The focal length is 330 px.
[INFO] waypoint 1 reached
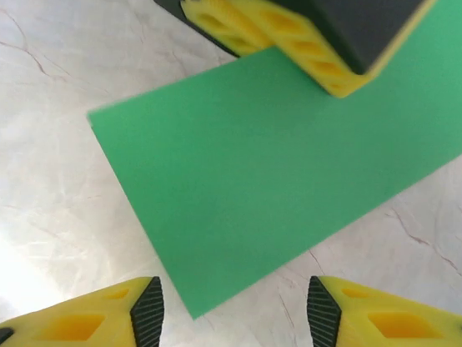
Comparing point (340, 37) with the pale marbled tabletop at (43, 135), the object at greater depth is the pale marbled tabletop at (43, 135).
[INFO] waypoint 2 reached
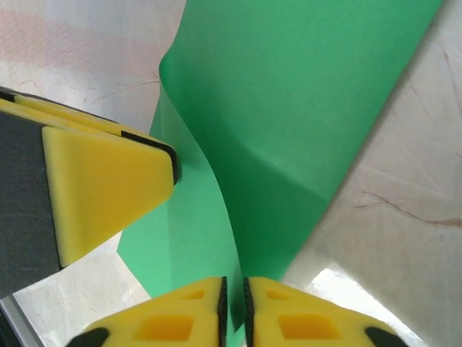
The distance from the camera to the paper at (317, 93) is 102 millimeters.
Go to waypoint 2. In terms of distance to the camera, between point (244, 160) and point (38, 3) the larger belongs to point (38, 3).
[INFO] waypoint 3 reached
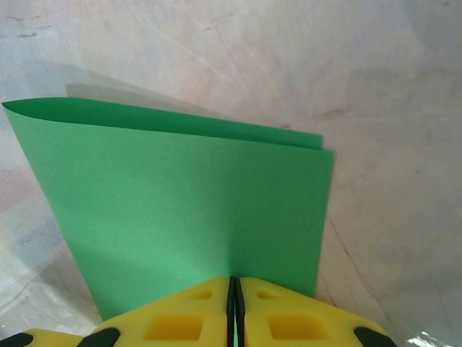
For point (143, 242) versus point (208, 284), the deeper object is point (143, 242).
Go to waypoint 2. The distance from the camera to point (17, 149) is 75 millimeters.
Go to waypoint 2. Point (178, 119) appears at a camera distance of 145 millimeters.
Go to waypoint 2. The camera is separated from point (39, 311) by 305 millimeters.
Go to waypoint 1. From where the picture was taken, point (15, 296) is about 131 millimeters away.
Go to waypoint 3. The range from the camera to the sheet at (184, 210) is 88 millimeters.
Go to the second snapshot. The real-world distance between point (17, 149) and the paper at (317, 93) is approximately 83 millimeters.
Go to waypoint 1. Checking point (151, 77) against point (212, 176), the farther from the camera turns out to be point (151, 77).
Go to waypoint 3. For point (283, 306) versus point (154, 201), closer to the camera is point (283, 306).
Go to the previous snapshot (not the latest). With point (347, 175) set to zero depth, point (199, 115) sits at 39 millimeters.
